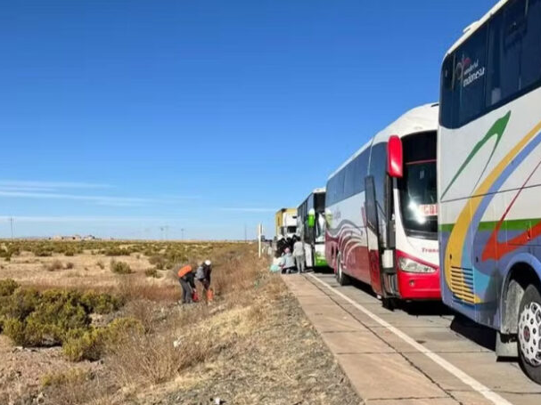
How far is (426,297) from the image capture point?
12352 millimetres

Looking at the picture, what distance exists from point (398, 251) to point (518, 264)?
5946mm

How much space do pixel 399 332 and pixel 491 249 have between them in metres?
3.73

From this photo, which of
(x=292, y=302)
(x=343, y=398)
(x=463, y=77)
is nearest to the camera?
(x=343, y=398)

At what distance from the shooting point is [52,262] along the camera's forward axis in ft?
199

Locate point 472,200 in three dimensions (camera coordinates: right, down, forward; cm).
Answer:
(250, -2, 788)

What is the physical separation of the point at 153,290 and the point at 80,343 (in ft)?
47.1

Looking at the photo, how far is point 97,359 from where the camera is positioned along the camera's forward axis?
667 inches

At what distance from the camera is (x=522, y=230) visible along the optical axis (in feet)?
20.7

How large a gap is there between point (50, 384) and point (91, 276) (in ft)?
108

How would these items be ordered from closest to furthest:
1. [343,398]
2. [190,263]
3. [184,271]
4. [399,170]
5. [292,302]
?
[343,398] → [399,170] → [292,302] → [184,271] → [190,263]

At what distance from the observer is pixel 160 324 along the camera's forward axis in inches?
813

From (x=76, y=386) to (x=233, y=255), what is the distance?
51818 mm

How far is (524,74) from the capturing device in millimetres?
6390

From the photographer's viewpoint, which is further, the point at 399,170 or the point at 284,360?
the point at 399,170

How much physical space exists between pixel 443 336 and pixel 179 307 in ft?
50.0

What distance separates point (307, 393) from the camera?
728 cm

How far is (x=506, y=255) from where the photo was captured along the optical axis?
6.80 metres

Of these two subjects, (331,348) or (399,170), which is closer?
(331,348)

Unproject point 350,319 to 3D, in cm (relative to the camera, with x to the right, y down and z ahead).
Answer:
(155, 226, 1237)

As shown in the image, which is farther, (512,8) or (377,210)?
(377,210)

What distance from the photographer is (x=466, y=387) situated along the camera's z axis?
22.2 ft

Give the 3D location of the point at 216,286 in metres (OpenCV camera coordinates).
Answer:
(-2.66, 4.10, 31.26)
